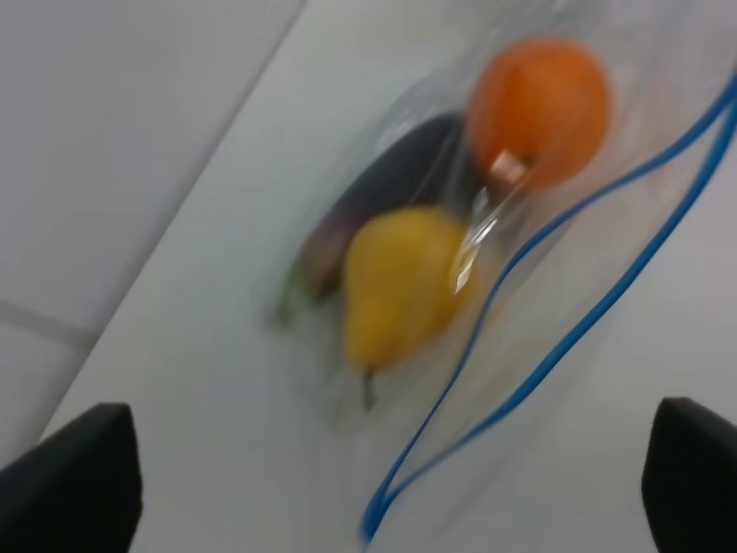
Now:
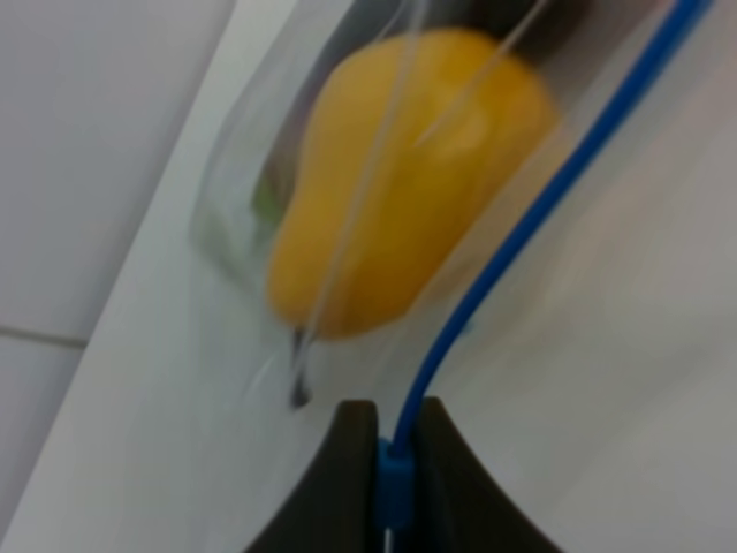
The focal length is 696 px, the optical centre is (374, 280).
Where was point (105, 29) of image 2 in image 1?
[138, 128]
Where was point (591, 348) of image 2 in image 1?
[491, 343]
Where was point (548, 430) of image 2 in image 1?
[472, 378]
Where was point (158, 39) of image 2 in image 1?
[175, 140]
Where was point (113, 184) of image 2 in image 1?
[126, 236]
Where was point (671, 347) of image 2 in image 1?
[524, 342]
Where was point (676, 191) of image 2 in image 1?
[527, 280]
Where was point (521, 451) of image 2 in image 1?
[459, 388]
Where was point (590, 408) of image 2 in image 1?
[490, 368]
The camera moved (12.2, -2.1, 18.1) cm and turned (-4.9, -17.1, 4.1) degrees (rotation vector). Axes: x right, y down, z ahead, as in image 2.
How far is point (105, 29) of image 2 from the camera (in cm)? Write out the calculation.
Match in image 1: (138, 128)
Lens distortion: small
With the camera's turn undone = (138, 128) rotated by (4.9, 17.1, -4.1) degrees = (340, 84)
Disparity in x = 340 − 105 = 235 px
Pixels from centre = 340 − 374 = -34 px
Depth = (focal length × move right − pixels from centre × move ahead) ÷ disparity = (696 × 12.2 − (-34) × 18.1) ÷ 235 = (8491.2 − (-615.4)) ÷ 235 = 9106.6 ÷ 235 = 38.8 cm
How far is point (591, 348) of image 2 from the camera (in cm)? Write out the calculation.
Match in image 1: (491, 343)
Lens distortion: small
With the camera's turn undone = (491, 343) rotated by (4.9, 17.1, -4.1) degrees = (725, 269)
Disparity in x = 725 − 591 = 134 px
Pixels from centre = 725 − 374 = 351 px
Depth = (focal length × move right − pixels from centre × move ahead) ÷ disparity = (696 × 12.2 − 351 × 18.1) ÷ 134 = (8491.2 − 6353.1) ÷ 134 = 2138.1 ÷ 134 = 16.0 cm
